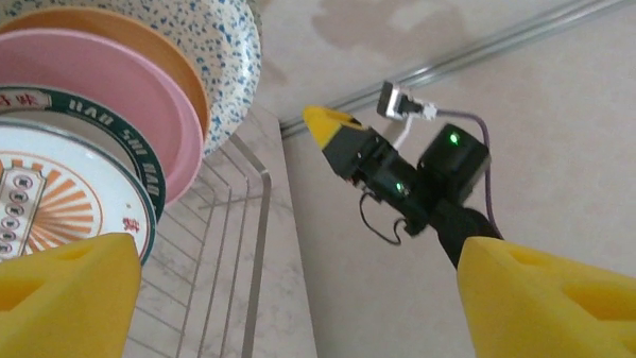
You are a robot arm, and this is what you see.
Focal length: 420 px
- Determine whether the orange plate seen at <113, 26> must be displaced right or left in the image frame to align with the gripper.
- Right
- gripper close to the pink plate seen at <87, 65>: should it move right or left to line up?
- Left
